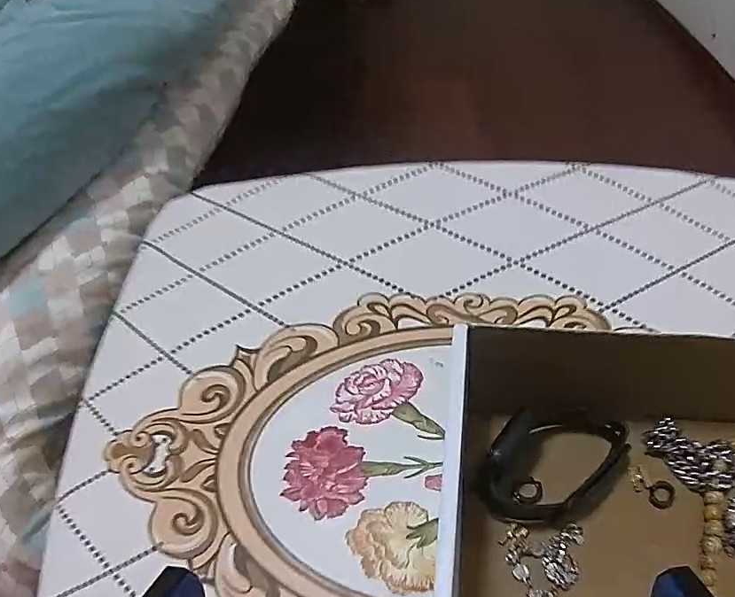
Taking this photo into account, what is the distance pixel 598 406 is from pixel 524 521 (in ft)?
0.218

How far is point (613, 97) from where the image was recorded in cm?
126.5

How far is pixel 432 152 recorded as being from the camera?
1.164 meters

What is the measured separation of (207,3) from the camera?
0.553 m

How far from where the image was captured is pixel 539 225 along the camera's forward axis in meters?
0.348

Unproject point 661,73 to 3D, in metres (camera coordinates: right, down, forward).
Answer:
(0.829, -0.714, 1.353)

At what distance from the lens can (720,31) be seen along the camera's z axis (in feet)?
3.941

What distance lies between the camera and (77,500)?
0.268 meters

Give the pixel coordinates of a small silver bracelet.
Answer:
[542, 558]

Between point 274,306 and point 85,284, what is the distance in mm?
178

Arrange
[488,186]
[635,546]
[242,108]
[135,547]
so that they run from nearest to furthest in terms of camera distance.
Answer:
[635,546]
[135,547]
[488,186]
[242,108]

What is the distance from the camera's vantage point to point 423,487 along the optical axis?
246 mm

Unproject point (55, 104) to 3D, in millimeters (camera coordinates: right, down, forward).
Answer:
(-256, -173, 377)

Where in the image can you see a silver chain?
(691,453)

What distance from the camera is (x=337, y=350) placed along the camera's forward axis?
1.005ft

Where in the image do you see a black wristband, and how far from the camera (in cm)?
(553,461), 24.2 cm

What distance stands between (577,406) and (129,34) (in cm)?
49.6

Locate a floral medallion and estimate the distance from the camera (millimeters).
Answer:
[332, 464], 262 millimeters

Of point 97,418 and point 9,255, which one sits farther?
point 9,255

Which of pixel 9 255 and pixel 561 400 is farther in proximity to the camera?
pixel 9 255

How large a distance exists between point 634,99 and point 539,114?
11.65 inches
